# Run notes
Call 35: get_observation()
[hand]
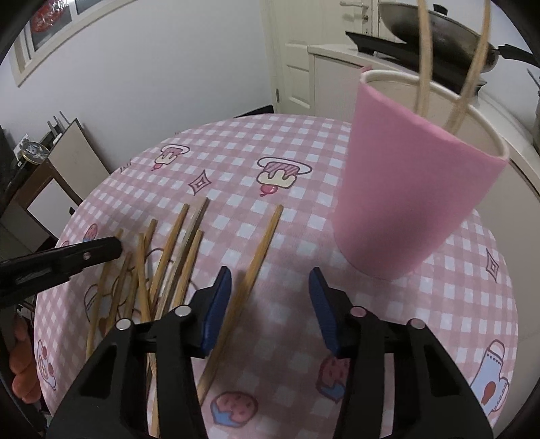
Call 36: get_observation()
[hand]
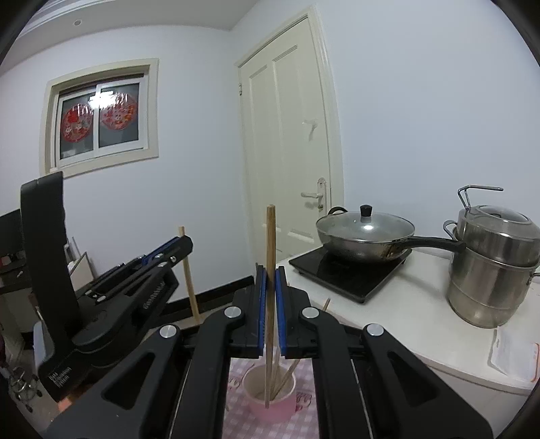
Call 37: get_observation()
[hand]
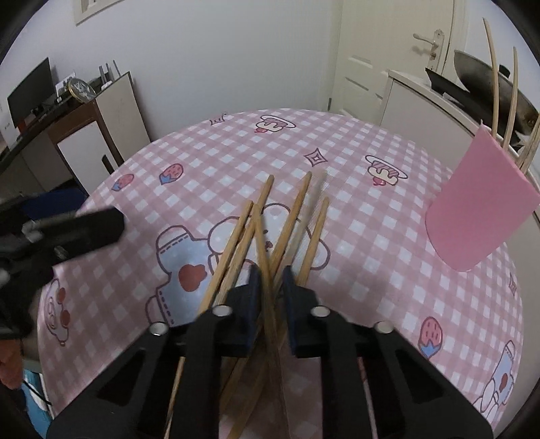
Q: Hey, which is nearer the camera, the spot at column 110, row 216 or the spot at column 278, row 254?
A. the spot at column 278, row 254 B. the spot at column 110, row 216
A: B
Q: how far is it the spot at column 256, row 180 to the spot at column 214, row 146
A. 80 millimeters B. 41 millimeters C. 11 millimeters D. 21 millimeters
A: A
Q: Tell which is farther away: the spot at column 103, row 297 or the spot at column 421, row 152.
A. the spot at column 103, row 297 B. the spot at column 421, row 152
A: B
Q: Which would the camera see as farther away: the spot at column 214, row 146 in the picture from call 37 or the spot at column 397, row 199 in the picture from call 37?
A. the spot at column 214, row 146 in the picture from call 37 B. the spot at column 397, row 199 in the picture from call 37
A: A
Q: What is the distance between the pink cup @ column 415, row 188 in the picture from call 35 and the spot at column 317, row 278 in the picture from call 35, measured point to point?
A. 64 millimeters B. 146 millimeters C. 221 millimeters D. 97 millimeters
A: A
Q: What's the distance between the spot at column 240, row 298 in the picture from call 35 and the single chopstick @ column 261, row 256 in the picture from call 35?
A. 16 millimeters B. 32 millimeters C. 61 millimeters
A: B
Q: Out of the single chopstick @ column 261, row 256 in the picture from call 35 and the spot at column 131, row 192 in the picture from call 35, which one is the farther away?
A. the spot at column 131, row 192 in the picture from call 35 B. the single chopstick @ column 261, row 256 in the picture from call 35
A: A
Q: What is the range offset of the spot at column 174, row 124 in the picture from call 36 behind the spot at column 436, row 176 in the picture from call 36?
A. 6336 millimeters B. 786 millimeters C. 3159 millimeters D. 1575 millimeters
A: B
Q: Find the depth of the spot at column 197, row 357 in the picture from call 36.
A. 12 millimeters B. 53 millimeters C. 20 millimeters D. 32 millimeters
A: B
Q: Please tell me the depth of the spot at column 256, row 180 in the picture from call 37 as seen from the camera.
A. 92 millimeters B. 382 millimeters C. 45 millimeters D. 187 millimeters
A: D
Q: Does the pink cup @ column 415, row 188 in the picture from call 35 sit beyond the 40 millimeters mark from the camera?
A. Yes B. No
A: A
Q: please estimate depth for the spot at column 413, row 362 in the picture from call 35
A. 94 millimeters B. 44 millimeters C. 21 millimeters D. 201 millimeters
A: B
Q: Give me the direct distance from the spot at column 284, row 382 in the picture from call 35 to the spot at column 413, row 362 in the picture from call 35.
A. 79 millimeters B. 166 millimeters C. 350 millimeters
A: A
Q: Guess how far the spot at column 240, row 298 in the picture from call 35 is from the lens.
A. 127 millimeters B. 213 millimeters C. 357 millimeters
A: A
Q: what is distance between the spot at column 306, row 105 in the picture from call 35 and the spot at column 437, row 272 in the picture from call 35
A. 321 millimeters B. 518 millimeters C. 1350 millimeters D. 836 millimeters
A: C
